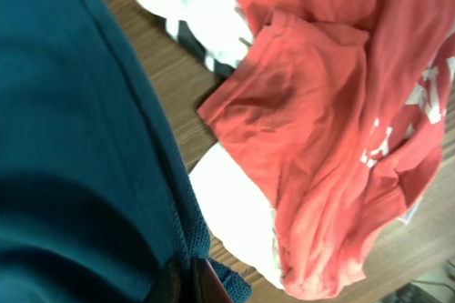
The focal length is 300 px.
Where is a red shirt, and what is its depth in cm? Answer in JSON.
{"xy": [323, 124], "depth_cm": 21.0}
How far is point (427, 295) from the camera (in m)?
1.66
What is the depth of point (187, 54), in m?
0.21
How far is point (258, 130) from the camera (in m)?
0.22
